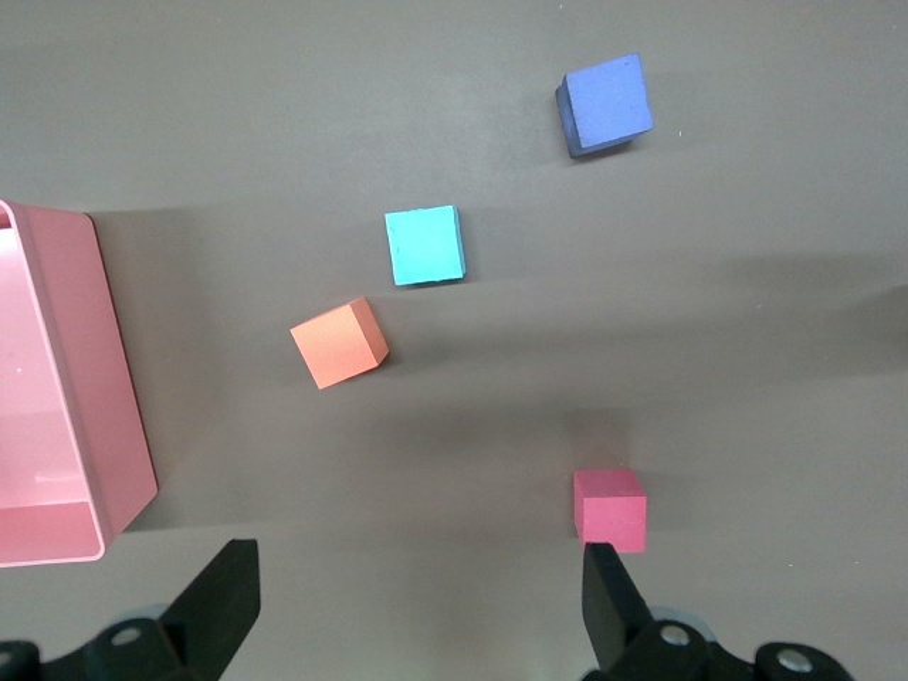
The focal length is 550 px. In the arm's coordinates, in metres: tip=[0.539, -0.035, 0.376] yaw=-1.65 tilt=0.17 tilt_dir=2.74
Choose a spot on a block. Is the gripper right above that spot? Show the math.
Block: at (342, 344)
Going straight down, the gripper lands at: (468, 314)
Error right in the picture ≈ -0.108 m
Error up in the picture ≈ -0.014 m
Picture right, in the arm's axes = (cos(yaw), sin(yaw)) = (cos(-1.65), sin(-1.65)) = (-0.079, -0.997)
Picture up, in the arm's axes = (-sin(yaw), cos(yaw)) = (0.997, -0.079)
Move = error right × picture right + error up × picture up = -0.108 × (-0.079, -0.997) + (-0.014) × (0.997, -0.079) = (-0.005, 0.109) m
New position = tip + move = (0.539, -0.035) + (-0.005, 0.109) = (0.534, 0.074) m
Distance to move = √((-0.005)² + 0.109²) = 0.109 m
Lined up (within 0.02 m)? 0.109 ≥ 0.02, so no
